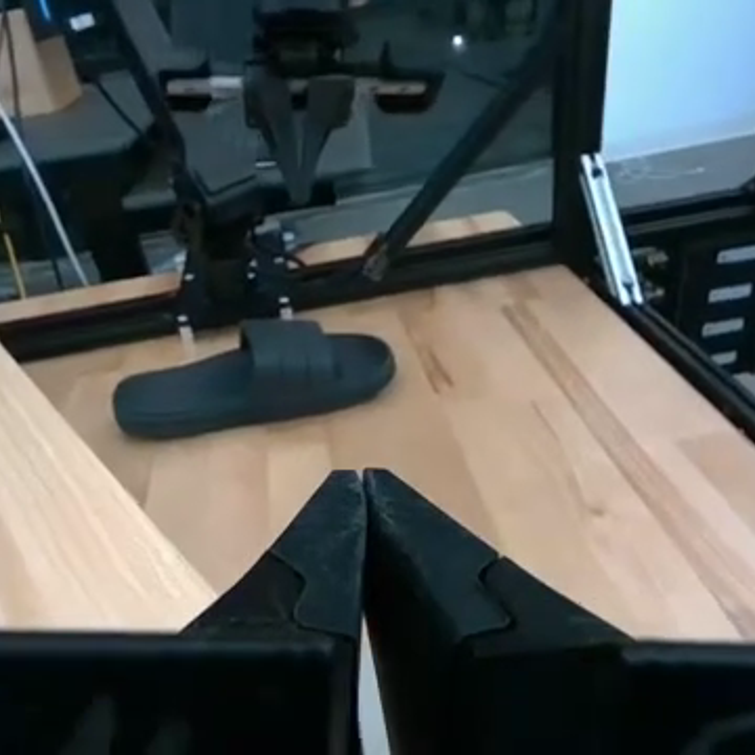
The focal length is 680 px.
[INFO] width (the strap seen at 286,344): 6.5 centimeters.
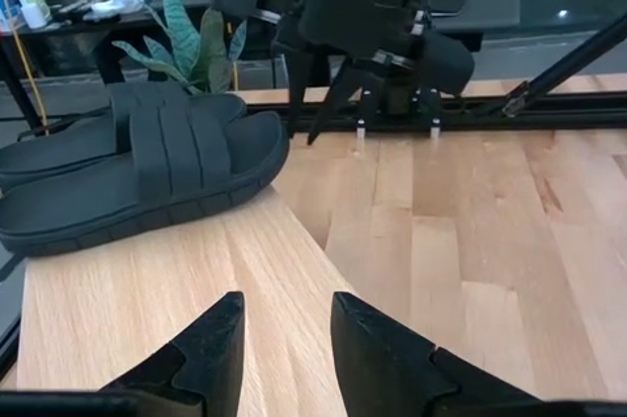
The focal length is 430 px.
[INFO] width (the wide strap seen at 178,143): 6.6 centimeters.
